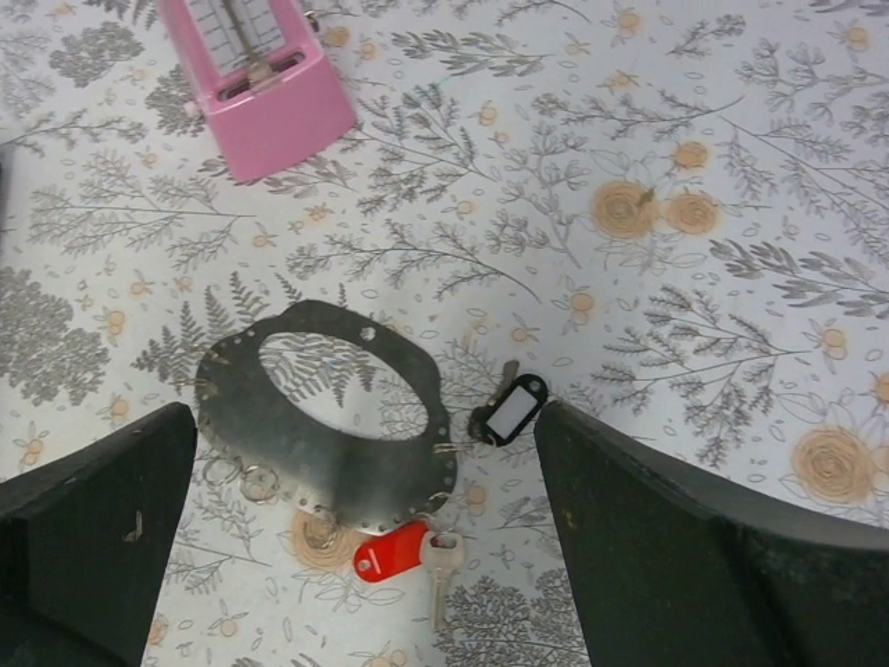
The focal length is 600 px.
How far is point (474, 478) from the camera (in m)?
0.344
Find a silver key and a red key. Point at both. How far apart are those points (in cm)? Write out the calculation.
Silver key: pixel (442, 548), depth ~ 33.4 cm
Red key: pixel (385, 556), depth ~ 33.3 cm
Difference across the image ~ 3.2 cm
Depth difference = 33.4 - 33.3 = 0.1 cm
Total distance = sqrt(difference across the image**2 + depth difference**2) = sqrt(3.2**2 + 0.1**2) = 3.2 cm
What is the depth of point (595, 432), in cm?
11.7
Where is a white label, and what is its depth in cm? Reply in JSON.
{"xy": [261, 35], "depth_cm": 33.0}
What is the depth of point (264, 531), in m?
0.352
